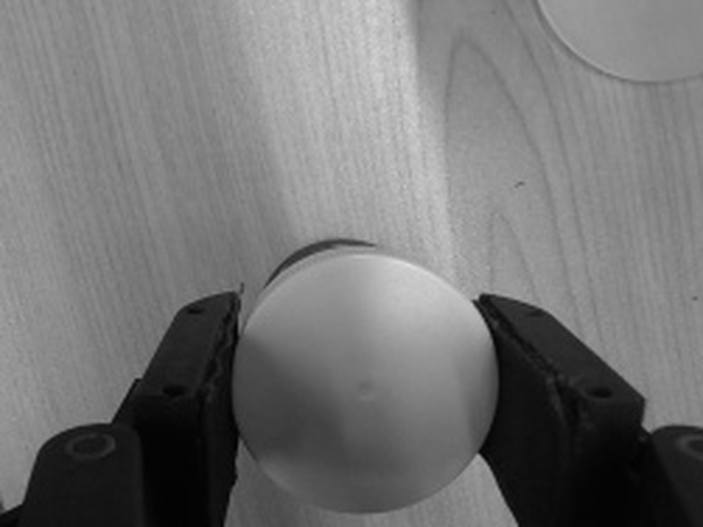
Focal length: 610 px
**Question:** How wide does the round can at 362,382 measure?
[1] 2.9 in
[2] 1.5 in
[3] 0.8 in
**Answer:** [2] 1.5 in

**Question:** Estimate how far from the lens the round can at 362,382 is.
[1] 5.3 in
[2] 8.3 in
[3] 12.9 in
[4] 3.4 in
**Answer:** [4] 3.4 in

